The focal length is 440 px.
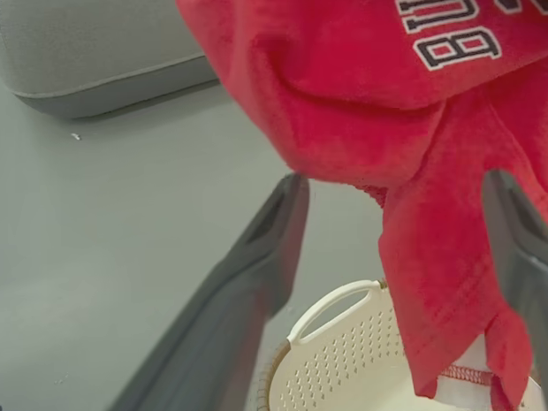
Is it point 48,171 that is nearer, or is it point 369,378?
point 369,378

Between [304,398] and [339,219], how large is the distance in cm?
36.9

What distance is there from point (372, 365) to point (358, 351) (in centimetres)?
3.7

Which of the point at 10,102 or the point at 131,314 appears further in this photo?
the point at 10,102

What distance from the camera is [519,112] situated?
12.1cm

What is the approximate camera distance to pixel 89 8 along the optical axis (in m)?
0.871

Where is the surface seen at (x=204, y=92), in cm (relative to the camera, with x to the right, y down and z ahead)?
(-16.5, -28.0, 113.4)

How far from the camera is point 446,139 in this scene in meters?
0.124

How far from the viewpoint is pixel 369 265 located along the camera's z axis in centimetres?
70.2

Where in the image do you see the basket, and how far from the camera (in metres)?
(335, 384), 0.487 metres

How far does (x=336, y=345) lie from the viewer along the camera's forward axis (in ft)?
1.520

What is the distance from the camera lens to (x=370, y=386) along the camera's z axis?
517 mm

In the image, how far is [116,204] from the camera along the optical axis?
2.766 ft

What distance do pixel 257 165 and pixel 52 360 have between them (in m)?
0.458

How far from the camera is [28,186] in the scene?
0.885 m

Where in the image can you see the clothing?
[423, 29]

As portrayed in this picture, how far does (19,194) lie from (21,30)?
0.928 ft

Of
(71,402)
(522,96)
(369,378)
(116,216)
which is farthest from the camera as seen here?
(116,216)

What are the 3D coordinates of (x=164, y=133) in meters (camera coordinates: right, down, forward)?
(-0.225, -0.156, 1.002)
